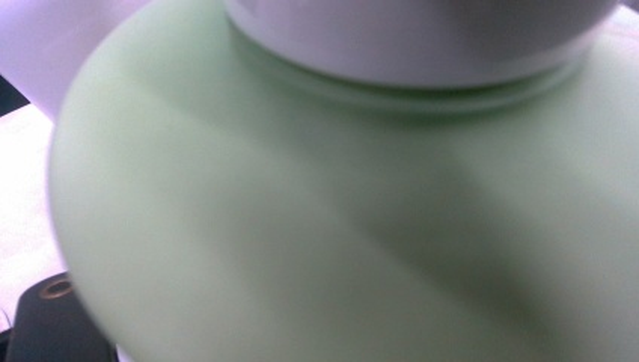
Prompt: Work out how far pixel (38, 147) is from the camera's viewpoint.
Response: Around 29.5 centimeters.

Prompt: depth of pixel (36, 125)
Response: It's about 30.9 centimeters away.

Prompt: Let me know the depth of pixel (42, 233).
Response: The depth is 24.7 centimeters.

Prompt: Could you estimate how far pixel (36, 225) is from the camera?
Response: 25.1 centimeters from the camera.

